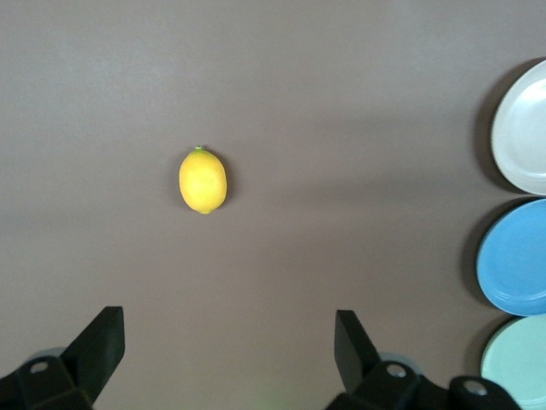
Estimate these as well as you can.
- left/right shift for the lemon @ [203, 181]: Left: 5.4 cm.
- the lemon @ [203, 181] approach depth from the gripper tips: 30.7 cm.
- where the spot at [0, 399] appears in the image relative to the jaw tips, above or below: Below.
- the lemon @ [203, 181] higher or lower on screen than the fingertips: Higher.
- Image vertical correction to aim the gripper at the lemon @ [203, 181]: Up.
